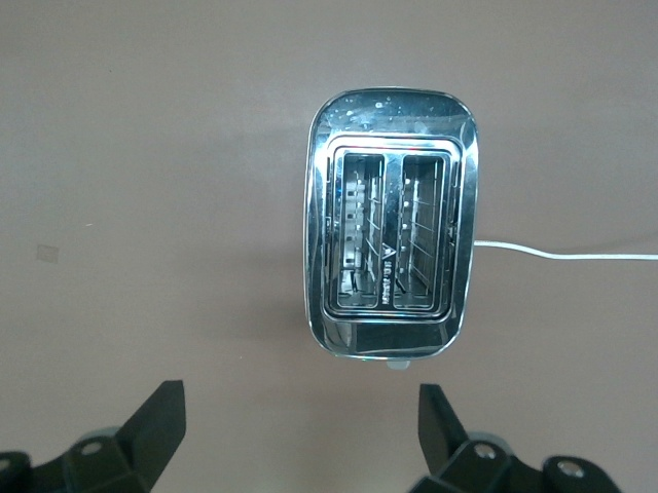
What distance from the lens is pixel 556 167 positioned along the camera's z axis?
528 mm

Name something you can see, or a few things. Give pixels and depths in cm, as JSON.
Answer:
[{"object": "toaster", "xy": [391, 227], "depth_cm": 35.8}]

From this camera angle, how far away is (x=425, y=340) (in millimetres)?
373

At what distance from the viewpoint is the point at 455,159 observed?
347 millimetres

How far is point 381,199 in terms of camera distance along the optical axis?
0.362 metres

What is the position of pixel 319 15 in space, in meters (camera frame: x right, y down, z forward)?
(-0.016, -0.293, 0.497)

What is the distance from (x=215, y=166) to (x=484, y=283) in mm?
401

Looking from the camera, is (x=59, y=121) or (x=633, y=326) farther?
(x=633, y=326)

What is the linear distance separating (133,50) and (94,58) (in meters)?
0.052

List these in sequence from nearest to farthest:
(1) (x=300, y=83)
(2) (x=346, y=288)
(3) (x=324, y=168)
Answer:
(3) (x=324, y=168)
(2) (x=346, y=288)
(1) (x=300, y=83)

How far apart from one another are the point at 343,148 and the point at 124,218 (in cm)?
35.2

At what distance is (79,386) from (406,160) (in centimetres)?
56.3

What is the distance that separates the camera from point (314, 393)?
1.901ft

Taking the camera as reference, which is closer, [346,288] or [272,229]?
[346,288]

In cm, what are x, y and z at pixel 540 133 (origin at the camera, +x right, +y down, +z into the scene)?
(27.5, -15.2, 52.0)

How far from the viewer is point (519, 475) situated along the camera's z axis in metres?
0.101

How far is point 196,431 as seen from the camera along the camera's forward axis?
0.589 meters

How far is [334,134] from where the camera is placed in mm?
342
